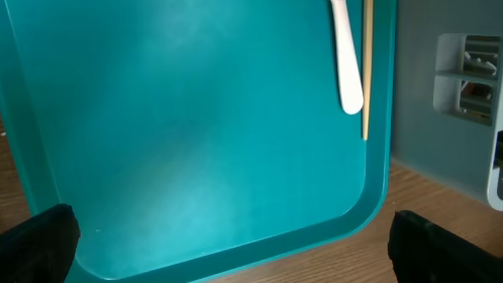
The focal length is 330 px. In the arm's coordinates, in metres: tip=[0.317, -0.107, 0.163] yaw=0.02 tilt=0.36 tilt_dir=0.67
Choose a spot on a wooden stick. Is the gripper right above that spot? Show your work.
Wooden stick: pixel (367, 24)
Spot straight below the gripper: (170, 98)
Error right in the picture ≈ 0.167 m
Error up in the picture ≈ 0.058 m
Picture right, in the arm's axes = (cos(yaw), sin(yaw)) = (cos(0.02), sin(0.02)) = (1.000, 0.020)
Picture up, in the arm's axes = (-sin(yaw), cos(yaw)) = (-0.020, 1.000)
Move = error right · picture right + error up · picture up = 0.167 · (1.000, 0.020) + 0.058 · (-0.020, 1.000) = (0.166, 0.061) m
New position = tip + move = (0.317, -0.107) + (0.166, 0.061) = (0.483, -0.046) m
Distance to move = √(0.166² + 0.061²) = 0.177 m
Lined up (within 0.02 m)? 0.177 ≥ 0.02, so no
